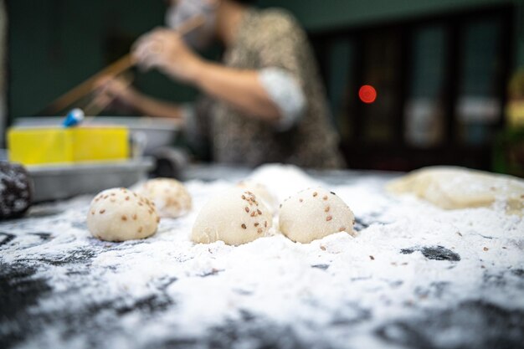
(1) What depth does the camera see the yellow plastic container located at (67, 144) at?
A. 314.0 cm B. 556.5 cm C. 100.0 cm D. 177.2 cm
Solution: C
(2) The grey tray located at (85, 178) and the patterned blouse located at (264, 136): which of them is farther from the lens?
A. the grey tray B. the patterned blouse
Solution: B
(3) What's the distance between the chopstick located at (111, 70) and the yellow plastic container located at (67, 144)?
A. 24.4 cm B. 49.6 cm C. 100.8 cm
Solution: B
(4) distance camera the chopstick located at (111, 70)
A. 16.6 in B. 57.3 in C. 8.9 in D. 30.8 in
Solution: B
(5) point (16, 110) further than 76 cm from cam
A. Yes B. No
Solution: A
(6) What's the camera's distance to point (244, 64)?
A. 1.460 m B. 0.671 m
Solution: A
